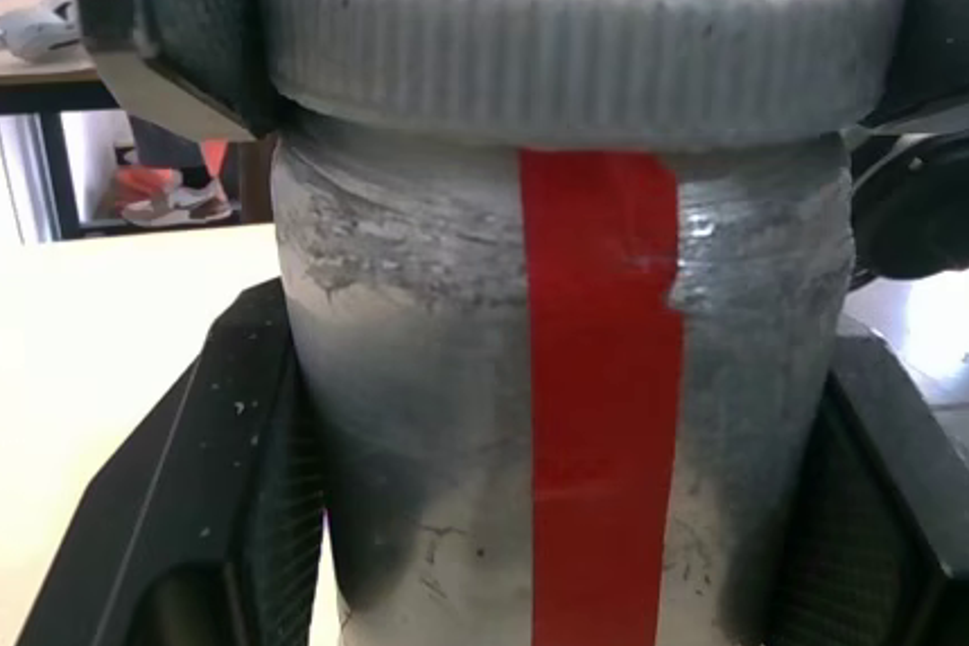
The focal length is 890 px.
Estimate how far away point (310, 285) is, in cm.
6.8
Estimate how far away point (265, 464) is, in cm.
6.6
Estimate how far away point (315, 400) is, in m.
0.075
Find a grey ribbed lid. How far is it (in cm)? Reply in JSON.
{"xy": [511, 21], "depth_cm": 5.4}
